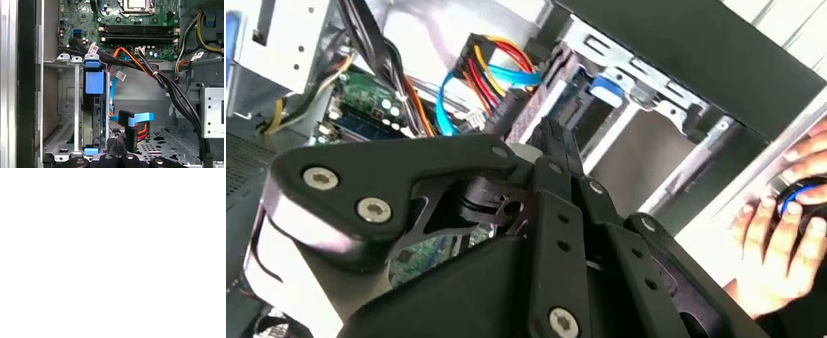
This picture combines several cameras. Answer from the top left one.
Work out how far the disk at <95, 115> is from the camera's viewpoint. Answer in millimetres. 211 millimetres
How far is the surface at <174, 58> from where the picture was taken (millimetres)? 350 millimetres
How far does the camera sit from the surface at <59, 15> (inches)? 13.2 inches
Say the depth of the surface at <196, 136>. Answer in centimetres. 29.1 centimetres
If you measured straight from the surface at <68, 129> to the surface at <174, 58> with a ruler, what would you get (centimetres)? 25.2 centimetres
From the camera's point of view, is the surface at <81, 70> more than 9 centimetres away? yep
